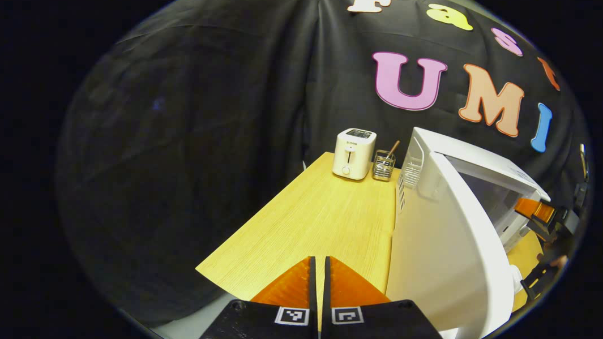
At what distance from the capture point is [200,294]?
508 mm

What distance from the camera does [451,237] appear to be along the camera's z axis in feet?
0.38

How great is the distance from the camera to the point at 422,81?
0.54 meters

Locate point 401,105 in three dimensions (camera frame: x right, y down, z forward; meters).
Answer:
(0.412, -0.319, 0.642)

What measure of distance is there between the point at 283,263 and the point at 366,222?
0.759 ft

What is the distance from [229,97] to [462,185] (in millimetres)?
586

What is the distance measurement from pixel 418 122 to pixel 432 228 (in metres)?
0.64

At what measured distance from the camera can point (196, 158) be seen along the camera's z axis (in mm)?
426

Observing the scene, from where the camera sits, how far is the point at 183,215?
40.5 cm

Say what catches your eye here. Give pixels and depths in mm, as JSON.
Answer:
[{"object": "open microwave door", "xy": [446, 257], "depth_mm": 109}]

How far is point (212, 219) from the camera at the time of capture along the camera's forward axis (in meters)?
0.51

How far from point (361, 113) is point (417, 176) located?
0.55m

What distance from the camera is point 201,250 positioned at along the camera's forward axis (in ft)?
1.53

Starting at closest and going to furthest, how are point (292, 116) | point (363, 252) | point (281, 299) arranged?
point (281, 299) < point (363, 252) < point (292, 116)

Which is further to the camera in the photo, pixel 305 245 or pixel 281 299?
pixel 305 245

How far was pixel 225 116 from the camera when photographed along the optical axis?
0.48 meters

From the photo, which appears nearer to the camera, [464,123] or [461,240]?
[461,240]

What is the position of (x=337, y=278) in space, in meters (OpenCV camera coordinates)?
(0.021, 0.079, 0.095)
